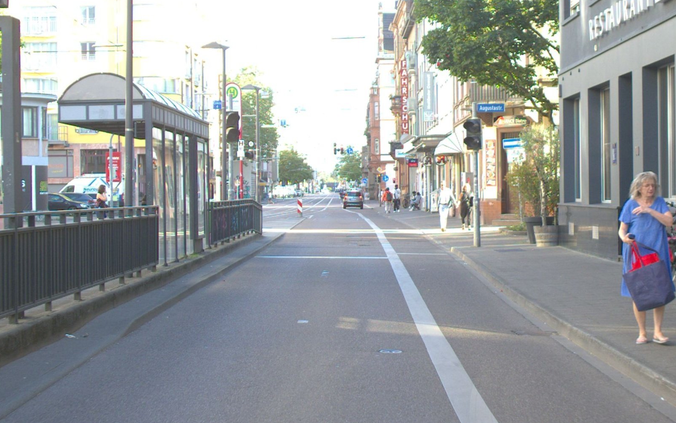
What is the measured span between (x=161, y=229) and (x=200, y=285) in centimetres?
126

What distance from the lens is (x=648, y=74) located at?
24.8 meters

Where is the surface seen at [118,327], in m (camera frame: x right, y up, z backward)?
(-2.29, -1.20, -15.16)

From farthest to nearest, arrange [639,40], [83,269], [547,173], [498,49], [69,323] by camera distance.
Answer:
[498,49] > [547,173] > [639,40] > [83,269] > [69,323]

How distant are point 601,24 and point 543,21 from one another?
18373mm

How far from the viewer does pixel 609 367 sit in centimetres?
1292

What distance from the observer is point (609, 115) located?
2943 cm

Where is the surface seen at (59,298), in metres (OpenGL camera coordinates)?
(-2.64, -0.82, -13.80)

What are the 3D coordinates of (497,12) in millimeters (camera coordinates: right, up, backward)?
(4652, 5762, -42166)

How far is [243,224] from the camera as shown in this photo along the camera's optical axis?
106 ft

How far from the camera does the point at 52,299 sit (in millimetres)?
13351

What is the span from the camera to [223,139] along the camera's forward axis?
29.2 metres

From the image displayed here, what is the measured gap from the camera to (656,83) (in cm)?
2428

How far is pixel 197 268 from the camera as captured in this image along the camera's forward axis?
23133 millimetres

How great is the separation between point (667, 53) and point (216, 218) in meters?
8.92

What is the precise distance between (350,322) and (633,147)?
1122 centimetres

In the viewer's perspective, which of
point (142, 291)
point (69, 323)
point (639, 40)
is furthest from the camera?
point (639, 40)

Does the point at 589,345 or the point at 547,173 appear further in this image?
the point at 547,173

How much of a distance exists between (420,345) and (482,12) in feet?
94.3

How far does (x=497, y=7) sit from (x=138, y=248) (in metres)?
25.8

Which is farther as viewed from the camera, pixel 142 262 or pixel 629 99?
pixel 629 99

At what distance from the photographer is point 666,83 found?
24.2 m
